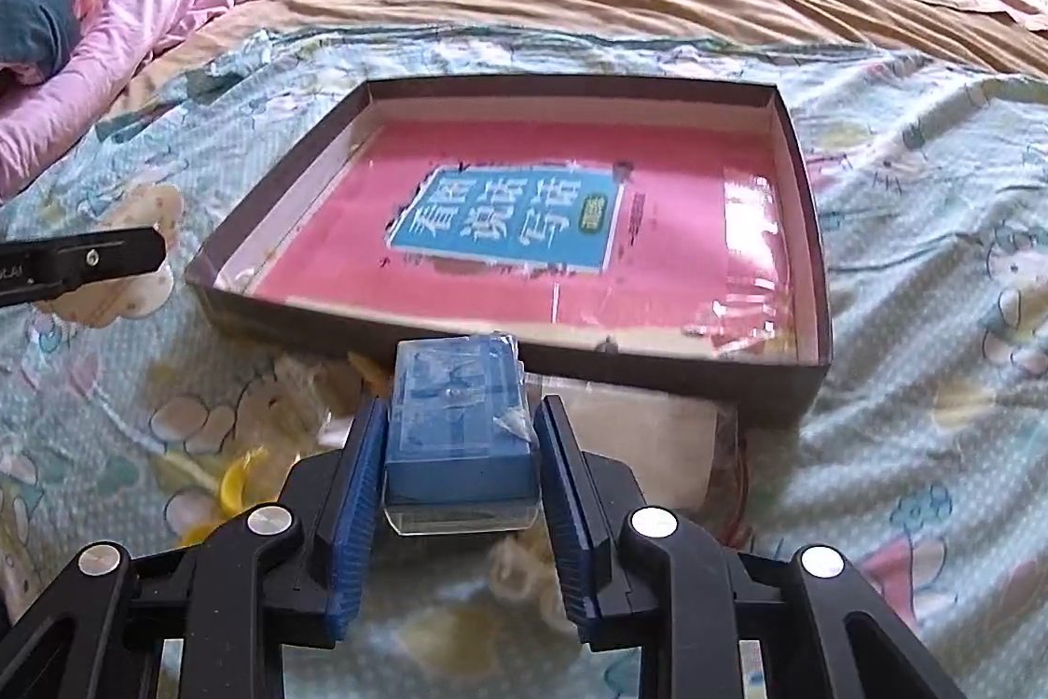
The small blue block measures 3 cm across.
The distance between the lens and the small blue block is 12 cm.
